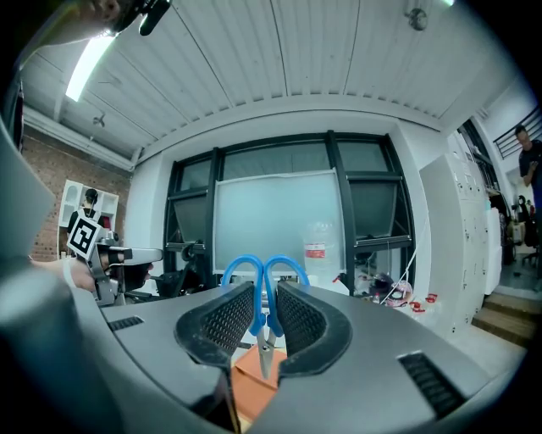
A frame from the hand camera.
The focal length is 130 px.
| point 194,158 observed depth | 1.91 meters |
| point 358,277 observed depth | 1.58 meters |
| point 259,220 observed depth | 1.56 meters |
